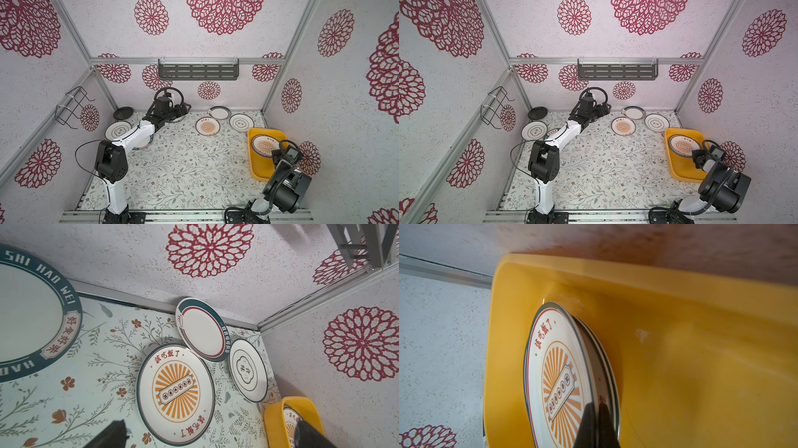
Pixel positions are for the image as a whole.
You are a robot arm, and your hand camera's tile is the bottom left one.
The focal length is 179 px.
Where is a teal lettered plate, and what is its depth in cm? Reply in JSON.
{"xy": [14, 314], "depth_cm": 24.0}
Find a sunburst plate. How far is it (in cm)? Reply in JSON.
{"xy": [174, 393], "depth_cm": 35.4}
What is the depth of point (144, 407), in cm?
30.6
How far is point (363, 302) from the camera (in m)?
0.55
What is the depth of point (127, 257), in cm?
32.9
